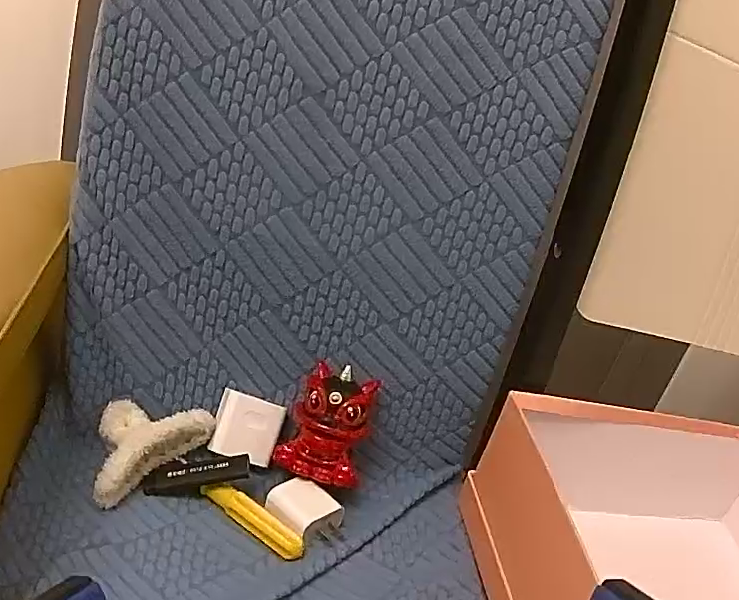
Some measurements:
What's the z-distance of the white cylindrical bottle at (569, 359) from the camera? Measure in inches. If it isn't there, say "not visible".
not visible
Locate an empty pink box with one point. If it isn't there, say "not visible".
(701, 525)
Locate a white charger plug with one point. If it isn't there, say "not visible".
(304, 510)
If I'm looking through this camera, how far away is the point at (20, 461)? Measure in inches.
21.4 inches
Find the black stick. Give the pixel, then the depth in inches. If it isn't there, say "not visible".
(197, 475), 22.9 inches
